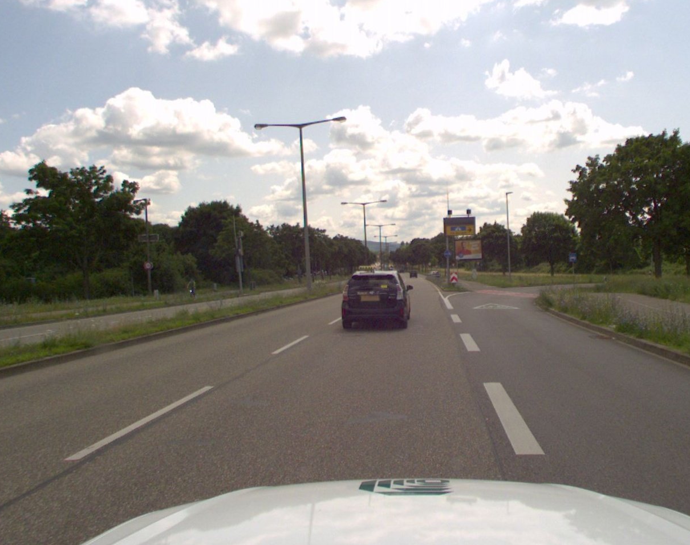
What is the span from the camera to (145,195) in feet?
164

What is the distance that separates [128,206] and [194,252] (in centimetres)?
2731

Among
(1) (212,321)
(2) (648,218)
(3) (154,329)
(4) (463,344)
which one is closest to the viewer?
(4) (463,344)

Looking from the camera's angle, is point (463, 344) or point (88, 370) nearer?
point (88, 370)

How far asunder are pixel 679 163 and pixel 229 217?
5593cm

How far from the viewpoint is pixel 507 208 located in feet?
168

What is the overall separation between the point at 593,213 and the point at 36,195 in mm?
45374

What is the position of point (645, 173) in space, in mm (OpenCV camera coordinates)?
(22664, -7328, 39558)

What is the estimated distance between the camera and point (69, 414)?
6281 mm

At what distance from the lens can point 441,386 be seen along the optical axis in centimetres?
699

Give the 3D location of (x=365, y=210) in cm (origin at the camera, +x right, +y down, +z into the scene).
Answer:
(276, -753, 6825)

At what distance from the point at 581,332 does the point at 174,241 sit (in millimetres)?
73450

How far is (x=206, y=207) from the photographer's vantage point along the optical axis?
7926cm

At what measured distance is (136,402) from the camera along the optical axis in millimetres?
6664

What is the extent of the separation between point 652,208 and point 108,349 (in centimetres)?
4773

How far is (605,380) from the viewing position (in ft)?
23.3

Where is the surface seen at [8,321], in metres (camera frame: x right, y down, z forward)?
(-12.39, 1.82, 21.94)

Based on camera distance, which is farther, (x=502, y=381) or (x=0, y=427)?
(x=502, y=381)

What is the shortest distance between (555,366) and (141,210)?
4790 centimetres

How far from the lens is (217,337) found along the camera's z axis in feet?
43.9

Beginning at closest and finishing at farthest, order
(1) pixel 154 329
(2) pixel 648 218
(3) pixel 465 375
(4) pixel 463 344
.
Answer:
(3) pixel 465 375 → (4) pixel 463 344 → (1) pixel 154 329 → (2) pixel 648 218

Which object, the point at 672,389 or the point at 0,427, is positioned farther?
the point at 672,389

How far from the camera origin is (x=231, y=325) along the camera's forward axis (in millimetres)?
16345
